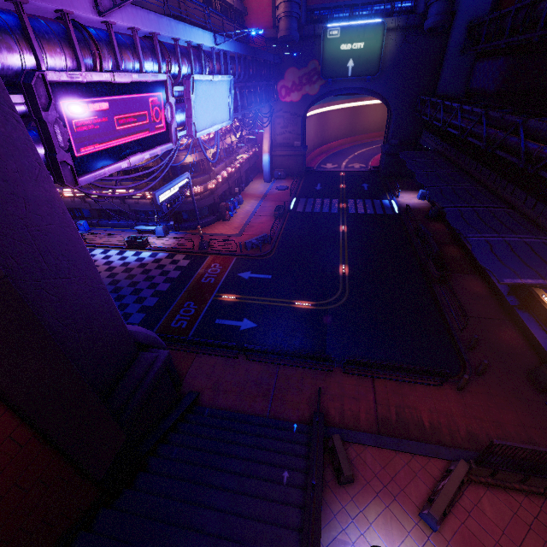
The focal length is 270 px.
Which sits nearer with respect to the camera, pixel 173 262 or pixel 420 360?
pixel 420 360

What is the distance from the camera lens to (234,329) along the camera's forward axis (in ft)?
59.2

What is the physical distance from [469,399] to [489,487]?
12.2 ft

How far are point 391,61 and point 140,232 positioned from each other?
125 feet

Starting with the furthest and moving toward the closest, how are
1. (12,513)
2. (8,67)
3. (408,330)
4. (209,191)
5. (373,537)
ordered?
1. (209,191)
2. (408,330)
3. (373,537)
4. (8,67)
5. (12,513)

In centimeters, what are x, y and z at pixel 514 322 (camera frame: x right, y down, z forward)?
(1498, 305, 1697)

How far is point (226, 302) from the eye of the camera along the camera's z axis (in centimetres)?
2028

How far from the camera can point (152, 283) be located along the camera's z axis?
74.9 ft

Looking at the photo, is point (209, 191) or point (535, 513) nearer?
point (535, 513)

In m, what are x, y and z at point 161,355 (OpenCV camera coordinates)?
(-4.64, 3.39, 11.37)

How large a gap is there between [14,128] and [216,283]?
1683cm

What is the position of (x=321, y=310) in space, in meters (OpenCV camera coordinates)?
(3.37, 2.59, 19.08)

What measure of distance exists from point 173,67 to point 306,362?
1717 cm

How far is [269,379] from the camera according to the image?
14.6 meters

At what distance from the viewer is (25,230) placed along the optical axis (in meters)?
6.42

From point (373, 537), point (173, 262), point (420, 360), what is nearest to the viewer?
point (373, 537)

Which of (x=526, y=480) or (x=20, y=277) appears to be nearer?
(x=20, y=277)

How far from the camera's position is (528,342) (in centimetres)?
1574

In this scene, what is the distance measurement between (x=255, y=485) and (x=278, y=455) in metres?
1.59

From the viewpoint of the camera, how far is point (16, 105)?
28.2 ft

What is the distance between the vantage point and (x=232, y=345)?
15297mm

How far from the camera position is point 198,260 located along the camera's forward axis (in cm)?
2548

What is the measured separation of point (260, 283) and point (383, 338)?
9.96 m
